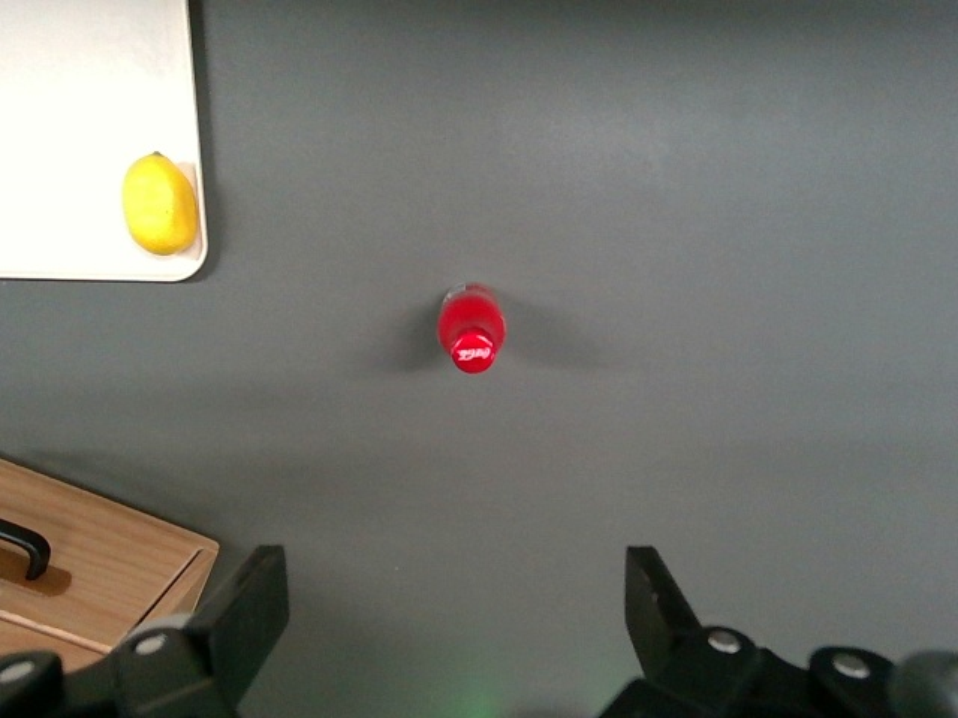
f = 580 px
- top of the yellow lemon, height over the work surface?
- It reaches 4.8 centimeters.
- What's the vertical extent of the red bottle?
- I'd say 19.1 centimeters.
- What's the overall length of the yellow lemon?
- 8.1 centimeters end to end.
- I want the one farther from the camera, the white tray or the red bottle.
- The white tray is further.
